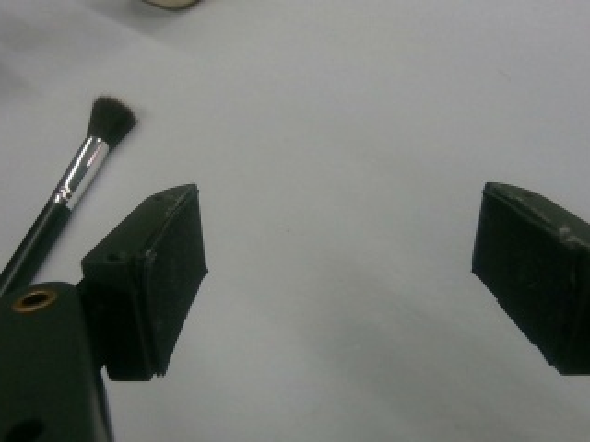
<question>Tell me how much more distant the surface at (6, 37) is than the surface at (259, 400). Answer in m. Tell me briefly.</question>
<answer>Something like 0.206 m.</answer>
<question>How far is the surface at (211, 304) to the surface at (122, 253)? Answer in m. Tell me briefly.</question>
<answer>Approximately 0.108 m.</answer>
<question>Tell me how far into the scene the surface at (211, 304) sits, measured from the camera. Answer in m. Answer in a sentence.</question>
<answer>The depth is 0.175 m.</answer>
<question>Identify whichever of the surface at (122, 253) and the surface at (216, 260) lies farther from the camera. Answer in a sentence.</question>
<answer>The surface at (216, 260) is further away.</answer>
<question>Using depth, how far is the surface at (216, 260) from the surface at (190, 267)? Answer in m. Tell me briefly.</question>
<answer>Roughly 0.095 m in a straight line.</answer>
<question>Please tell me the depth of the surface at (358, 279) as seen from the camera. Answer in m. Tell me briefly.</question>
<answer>About 0.170 m from the camera.</answer>
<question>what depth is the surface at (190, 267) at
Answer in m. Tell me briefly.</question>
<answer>0.095 m from the camera.</answer>
